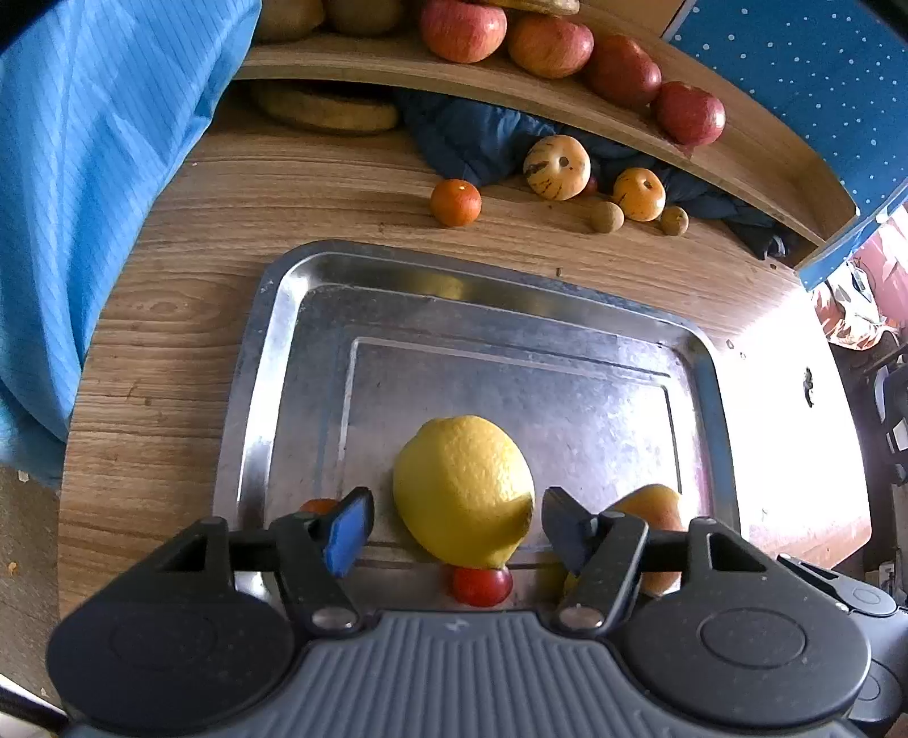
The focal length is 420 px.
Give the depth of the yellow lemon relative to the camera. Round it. The yellow lemon is at a depth of 14 centimeters.
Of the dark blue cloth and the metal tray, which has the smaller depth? When the dark blue cloth and the metal tray are compared by distance to the camera, the closer is the metal tray.
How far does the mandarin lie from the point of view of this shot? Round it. The distance between the lens and the mandarin is 24 centimeters.
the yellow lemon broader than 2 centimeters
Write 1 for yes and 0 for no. 1
